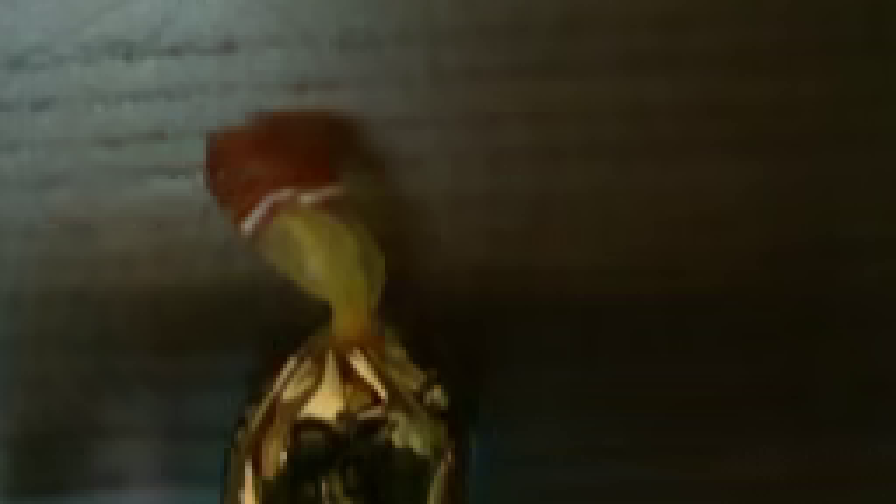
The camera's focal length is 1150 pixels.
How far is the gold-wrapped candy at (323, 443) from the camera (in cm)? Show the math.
Physical size ≈ 1.9 cm
Opposite edges: (232, 447), (452, 438)
Apparent size = √((452 − 232)² + (447 − 438)²) = 220 px
Distance = focal length × physical size ÷ apparent size = 1150 × 1.9 ÷ 220 = 9.9 cm
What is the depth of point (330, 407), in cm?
9.7
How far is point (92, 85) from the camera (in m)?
0.102
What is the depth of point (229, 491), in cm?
9.9
